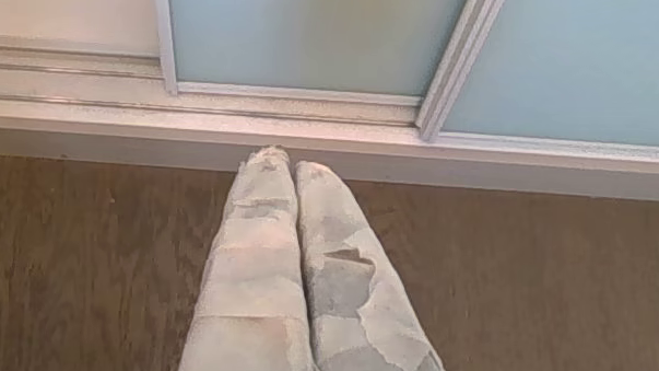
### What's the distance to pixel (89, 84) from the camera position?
~750 millimeters

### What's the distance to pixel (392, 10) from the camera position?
~649 millimeters

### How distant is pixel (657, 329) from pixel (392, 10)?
~453 millimeters

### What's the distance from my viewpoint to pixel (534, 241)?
~821 millimeters

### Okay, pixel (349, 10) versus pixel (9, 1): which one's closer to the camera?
Pixel (349, 10)

